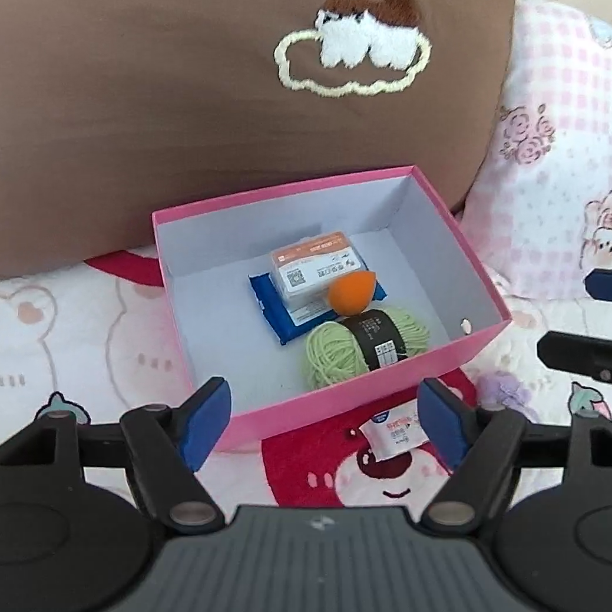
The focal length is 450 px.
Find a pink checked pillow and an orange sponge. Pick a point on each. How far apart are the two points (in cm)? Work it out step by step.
Pink checked pillow: pixel (610, 155), depth ~ 46.9 cm
Orange sponge: pixel (351, 294), depth ~ 41.5 cm
Offset across the image ~ 39.2 cm
Depth offset = 46.9 - 41.5 = 5.4 cm
Straight-line distance = sqrt(offset across the image**2 + depth offset**2) = sqrt(39.2**2 + 5.4**2) = 39.6 cm
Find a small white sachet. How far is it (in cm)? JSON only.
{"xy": [392, 430], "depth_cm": 39.4}
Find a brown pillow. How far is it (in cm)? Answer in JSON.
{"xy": [198, 96], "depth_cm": 37.4}
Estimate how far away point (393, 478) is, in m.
0.39
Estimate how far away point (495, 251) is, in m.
0.51
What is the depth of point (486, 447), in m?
0.08
